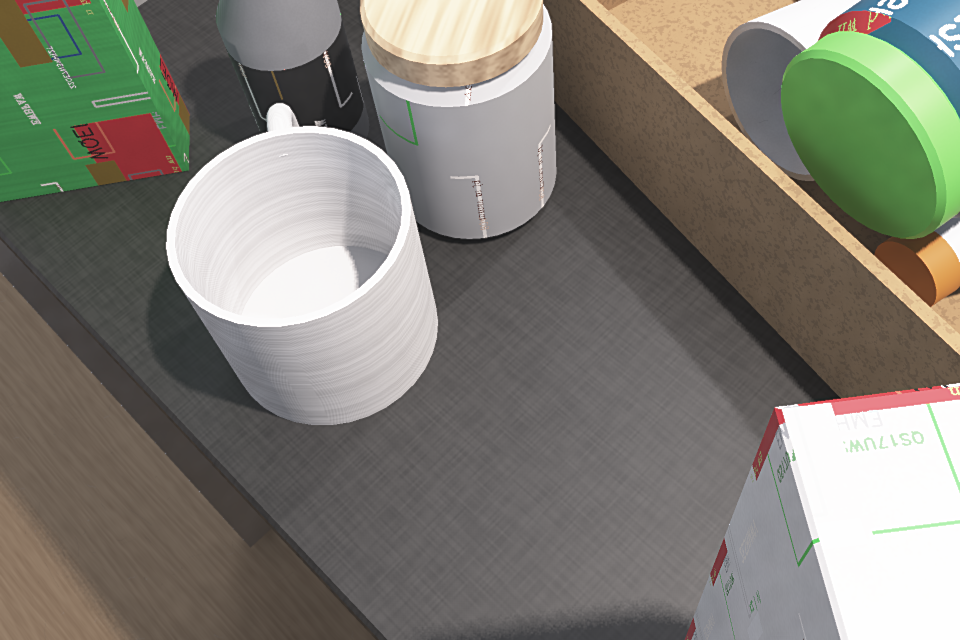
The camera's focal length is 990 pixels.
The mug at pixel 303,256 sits 17 in from the camera.
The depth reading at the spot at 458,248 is 17 in.
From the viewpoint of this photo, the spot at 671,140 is 15 in away.
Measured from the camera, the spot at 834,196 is 14 in away.
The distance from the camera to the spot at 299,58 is 16 in.
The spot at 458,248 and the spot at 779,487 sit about 11 in from each other.
